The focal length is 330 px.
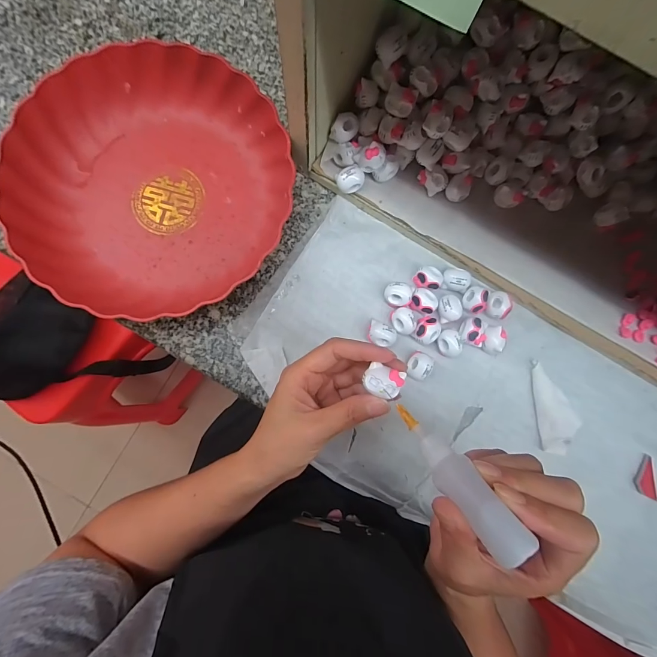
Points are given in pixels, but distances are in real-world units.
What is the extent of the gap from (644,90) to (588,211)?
0.313 feet

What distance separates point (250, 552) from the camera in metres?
0.243

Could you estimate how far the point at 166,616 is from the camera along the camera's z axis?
0.194m

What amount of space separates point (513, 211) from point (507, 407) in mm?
187

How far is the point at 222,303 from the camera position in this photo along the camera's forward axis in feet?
1.055

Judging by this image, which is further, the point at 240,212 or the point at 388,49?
the point at 240,212

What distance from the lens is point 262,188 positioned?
0.326 metres

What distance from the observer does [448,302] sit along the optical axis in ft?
1.007

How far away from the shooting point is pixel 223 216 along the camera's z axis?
12.94 inches

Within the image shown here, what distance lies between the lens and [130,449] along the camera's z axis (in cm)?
103.2

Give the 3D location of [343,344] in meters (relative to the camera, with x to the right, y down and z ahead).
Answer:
(0.010, 0.011, 0.222)

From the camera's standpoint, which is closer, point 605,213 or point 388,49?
point 388,49

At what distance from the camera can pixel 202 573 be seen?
8.83 inches

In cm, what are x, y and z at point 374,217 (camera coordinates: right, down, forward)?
(4.6, -11.0, 33.4)

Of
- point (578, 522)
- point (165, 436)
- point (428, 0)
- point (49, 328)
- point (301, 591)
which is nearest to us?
point (428, 0)

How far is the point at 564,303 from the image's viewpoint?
31.8 centimetres

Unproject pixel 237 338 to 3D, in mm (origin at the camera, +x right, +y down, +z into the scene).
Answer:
(-86, 9, 318)

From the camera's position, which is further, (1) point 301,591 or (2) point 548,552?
(1) point 301,591

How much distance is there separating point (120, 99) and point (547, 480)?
1.499 feet

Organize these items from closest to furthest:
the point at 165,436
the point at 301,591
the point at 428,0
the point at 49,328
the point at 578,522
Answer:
1. the point at 428,0
2. the point at 578,522
3. the point at 301,591
4. the point at 49,328
5. the point at 165,436

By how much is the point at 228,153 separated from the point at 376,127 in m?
0.148

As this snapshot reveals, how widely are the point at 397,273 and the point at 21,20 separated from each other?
0.473m

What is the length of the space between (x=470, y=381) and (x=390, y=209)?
0.590 feet
